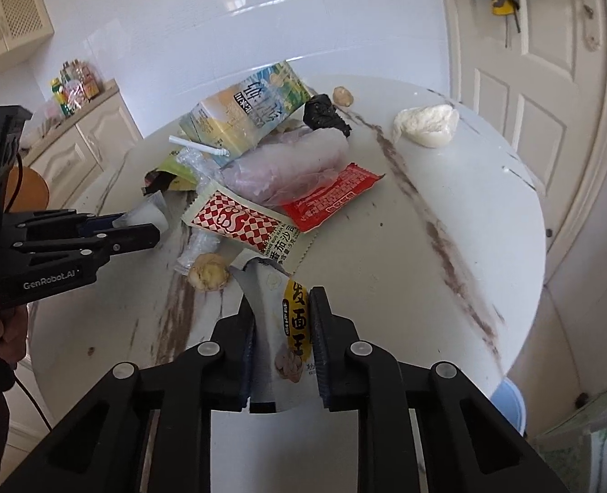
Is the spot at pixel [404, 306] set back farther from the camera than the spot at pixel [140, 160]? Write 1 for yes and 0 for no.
0
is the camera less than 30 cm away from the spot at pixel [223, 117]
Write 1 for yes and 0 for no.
1
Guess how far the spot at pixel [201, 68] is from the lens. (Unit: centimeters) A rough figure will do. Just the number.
109
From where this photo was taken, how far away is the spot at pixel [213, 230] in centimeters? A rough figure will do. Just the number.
18
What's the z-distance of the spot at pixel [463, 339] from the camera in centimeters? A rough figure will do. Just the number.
12
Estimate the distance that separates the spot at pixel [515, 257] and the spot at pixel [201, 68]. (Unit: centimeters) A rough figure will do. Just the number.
142
